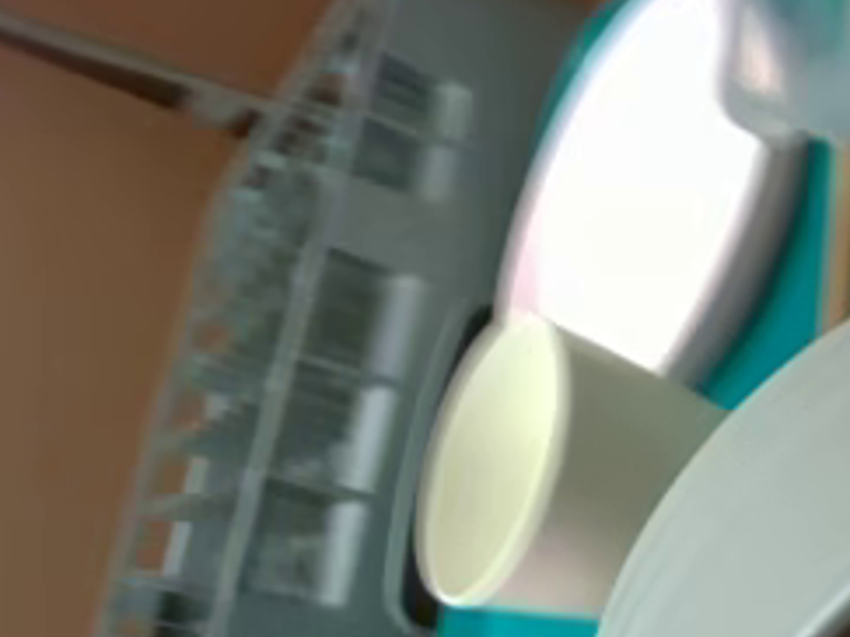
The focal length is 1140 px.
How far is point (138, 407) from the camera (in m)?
1.069
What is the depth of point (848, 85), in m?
0.168
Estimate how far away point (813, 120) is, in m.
0.177
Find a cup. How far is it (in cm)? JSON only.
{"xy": [564, 439], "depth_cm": 26.0}
